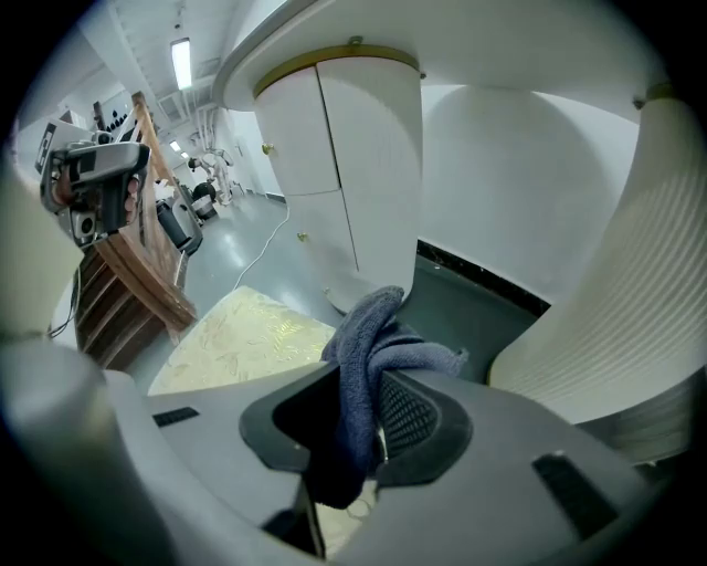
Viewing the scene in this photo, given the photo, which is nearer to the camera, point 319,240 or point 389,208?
point 389,208

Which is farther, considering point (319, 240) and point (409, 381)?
point (319, 240)

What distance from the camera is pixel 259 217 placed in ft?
5.649

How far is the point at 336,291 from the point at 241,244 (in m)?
1.277

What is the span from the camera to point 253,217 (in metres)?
1.767

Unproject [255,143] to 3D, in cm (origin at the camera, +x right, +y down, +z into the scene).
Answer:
(-126.4, -171.9, 152.5)

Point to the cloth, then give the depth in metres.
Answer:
[371, 355], 0.099 metres

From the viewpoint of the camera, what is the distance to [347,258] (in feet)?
1.413

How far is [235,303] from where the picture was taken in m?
0.196

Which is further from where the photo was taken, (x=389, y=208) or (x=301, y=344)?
(x=389, y=208)

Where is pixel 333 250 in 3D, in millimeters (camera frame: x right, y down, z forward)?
(-63, -80, 419)

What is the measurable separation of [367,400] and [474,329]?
25.39 inches

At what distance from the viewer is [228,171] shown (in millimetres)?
2732

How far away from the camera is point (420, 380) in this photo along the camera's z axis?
0.249 feet

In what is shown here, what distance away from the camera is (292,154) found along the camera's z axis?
25.8cm

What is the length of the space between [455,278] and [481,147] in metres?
0.545

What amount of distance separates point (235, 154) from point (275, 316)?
158.40 inches

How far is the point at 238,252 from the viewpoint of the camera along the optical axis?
4.003ft
